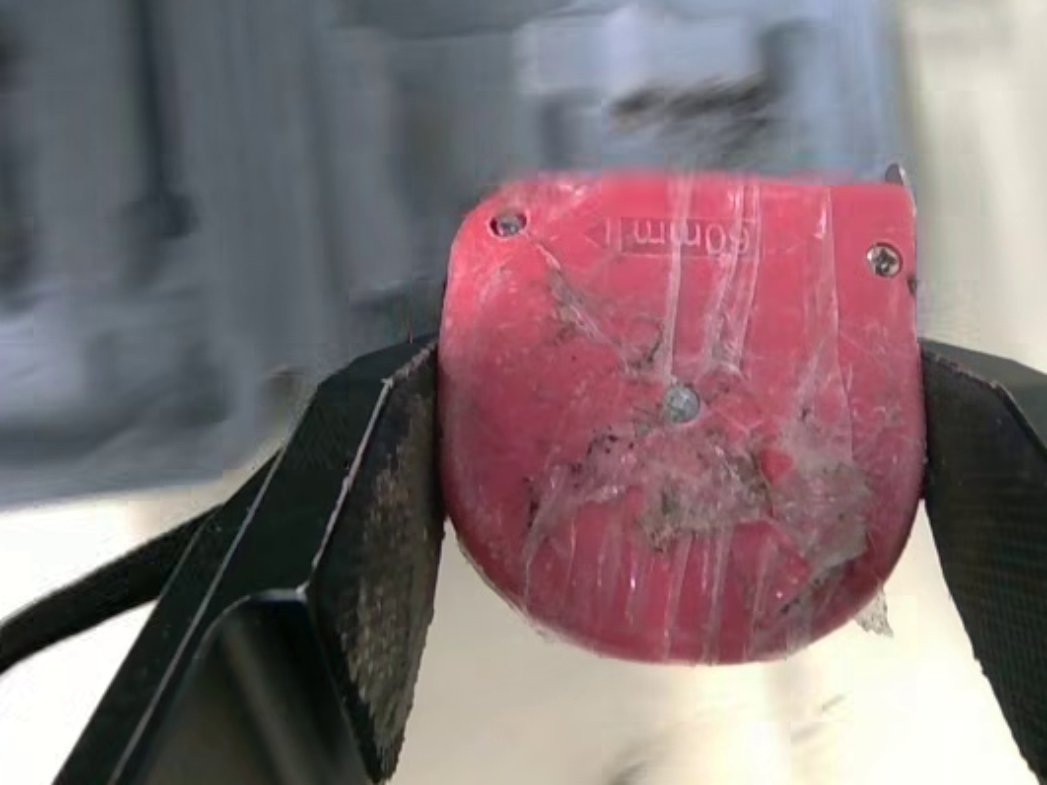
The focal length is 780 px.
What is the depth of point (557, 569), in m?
0.083
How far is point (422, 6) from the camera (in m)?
0.156
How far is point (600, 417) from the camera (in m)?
0.086
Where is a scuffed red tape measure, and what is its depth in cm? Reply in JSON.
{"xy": [683, 419], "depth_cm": 8.6}
